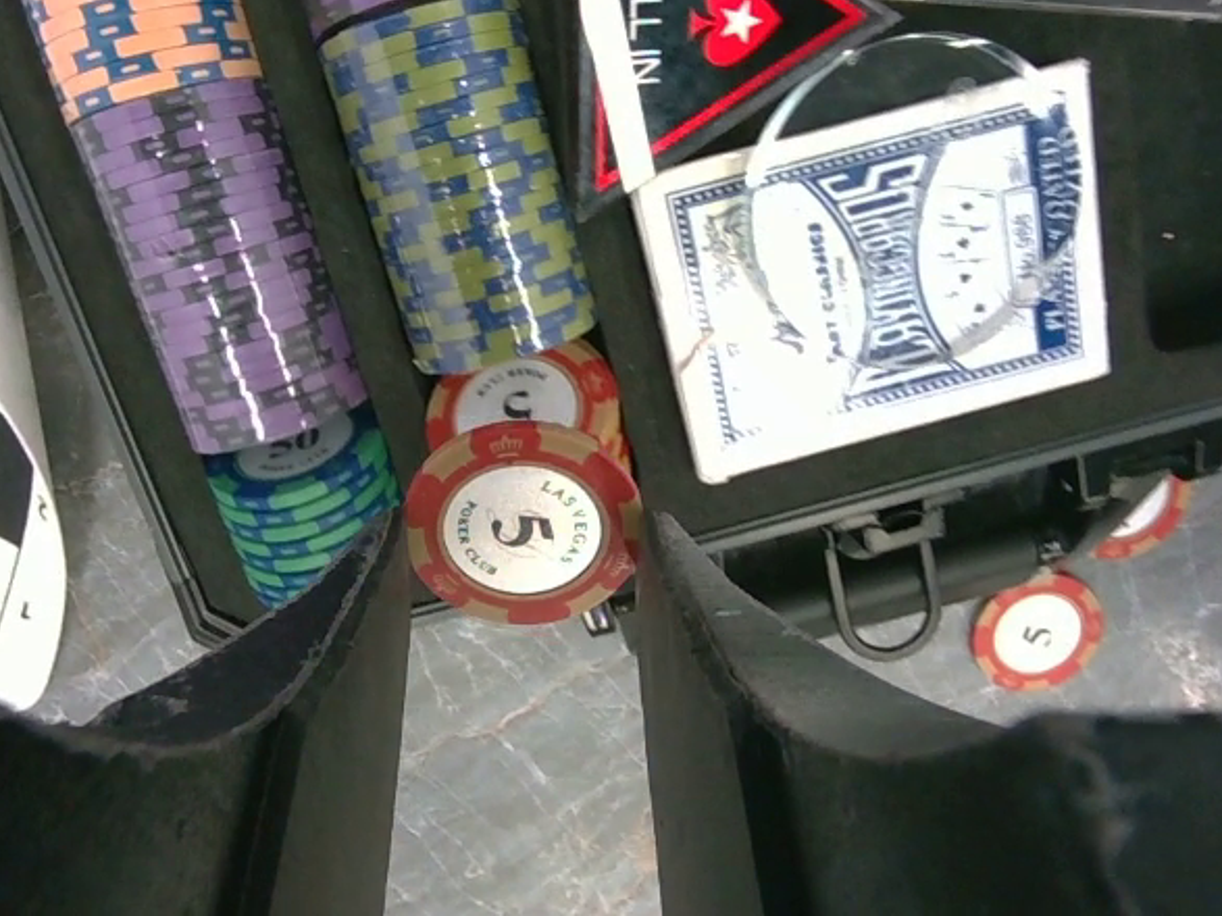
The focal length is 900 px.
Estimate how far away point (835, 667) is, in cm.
8.4
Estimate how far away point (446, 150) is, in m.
0.16
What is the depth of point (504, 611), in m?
0.15
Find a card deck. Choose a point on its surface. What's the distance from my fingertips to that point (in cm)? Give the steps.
Where the fingertips would meet: pixel (526, 532), depth ≈ 14.9 cm
Card deck: pixel (889, 271), depth ≈ 17.8 cm
Ahead = object depth - fingertip depth = 17.8 - 14.9 = 2.9 cm
Right of the fingertips ≈ 7.2 cm
Down from the fingertips ≈ -4.8 cm
Total distance = √(ahead² + right² + down²) = √(2.9² + 7.2² + (-4.8)²) = 9.1 cm
